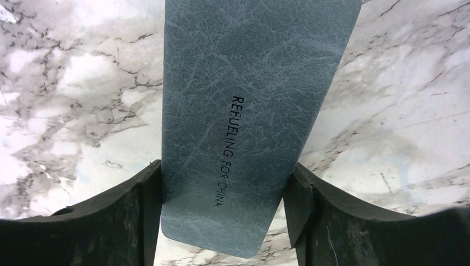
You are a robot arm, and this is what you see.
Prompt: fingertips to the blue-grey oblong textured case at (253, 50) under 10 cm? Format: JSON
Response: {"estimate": true}

